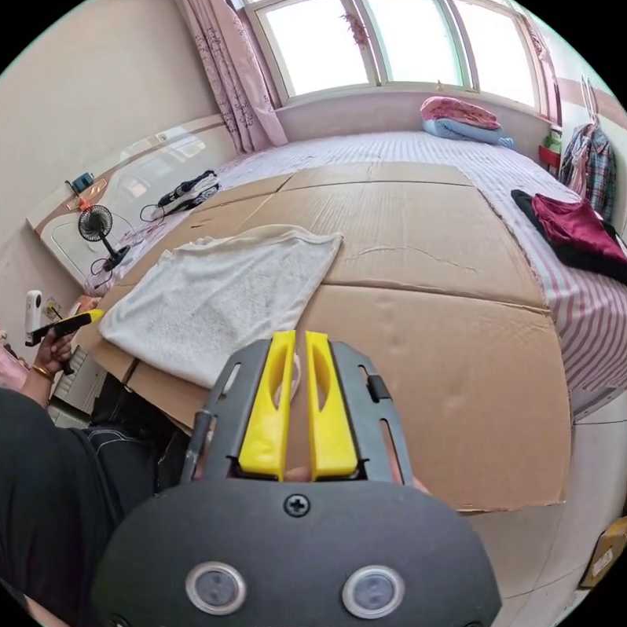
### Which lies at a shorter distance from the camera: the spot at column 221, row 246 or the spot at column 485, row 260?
The spot at column 485, row 260.

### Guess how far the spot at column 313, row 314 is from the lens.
41.9 cm.

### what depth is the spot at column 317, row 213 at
72.5 cm.

